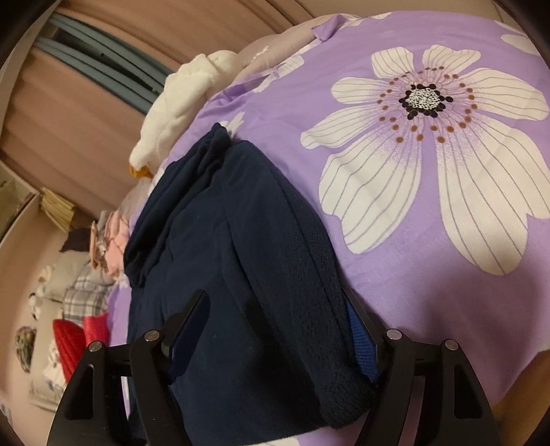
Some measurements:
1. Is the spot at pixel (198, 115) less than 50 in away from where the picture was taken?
Yes.
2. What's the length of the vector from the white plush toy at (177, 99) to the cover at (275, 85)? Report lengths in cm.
Approx. 33.1 cm.
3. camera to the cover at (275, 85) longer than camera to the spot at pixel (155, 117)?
No.
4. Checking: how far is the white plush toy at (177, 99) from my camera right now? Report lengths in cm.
Approx. 53.7 cm.
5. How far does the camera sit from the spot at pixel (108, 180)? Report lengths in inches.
Approx. 47.8 in.
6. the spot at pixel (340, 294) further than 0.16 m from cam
No.
